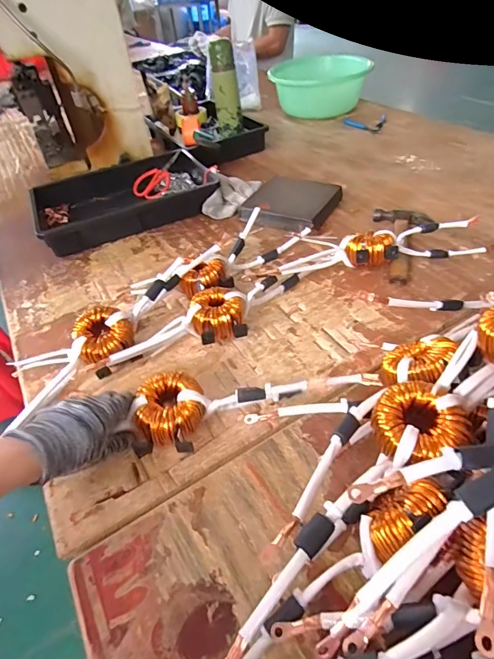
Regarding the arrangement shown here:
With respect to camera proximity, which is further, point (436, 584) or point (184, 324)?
point (184, 324)

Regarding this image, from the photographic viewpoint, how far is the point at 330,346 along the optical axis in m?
0.53

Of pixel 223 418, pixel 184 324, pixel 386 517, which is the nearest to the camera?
pixel 386 517

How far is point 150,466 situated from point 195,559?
111 millimetres

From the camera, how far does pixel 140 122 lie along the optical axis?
0.89 meters

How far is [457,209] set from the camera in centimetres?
76.6

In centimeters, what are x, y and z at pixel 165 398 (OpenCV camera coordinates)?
(-9.5, 8.1, 45.1)

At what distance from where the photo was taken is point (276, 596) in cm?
27.7

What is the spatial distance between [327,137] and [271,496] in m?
0.99

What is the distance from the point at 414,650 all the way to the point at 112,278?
24.77 inches

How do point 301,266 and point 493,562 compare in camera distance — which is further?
point 301,266

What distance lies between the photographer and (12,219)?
88.2cm

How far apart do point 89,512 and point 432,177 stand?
0.90m

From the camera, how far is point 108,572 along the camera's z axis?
356 mm

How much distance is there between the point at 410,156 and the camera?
92.8cm

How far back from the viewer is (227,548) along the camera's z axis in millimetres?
365

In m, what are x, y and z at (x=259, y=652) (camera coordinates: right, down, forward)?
(0.009, 0.249, 0.296)

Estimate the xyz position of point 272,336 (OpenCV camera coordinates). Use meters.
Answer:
(0.037, 0.010, 0.553)

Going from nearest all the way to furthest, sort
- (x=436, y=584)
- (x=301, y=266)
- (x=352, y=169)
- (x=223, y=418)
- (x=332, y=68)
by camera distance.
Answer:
(x=436, y=584) < (x=223, y=418) < (x=301, y=266) < (x=352, y=169) < (x=332, y=68)

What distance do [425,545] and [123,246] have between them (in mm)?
692

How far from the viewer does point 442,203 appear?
2.573ft

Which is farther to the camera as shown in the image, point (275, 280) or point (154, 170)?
point (154, 170)

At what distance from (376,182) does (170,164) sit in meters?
0.48
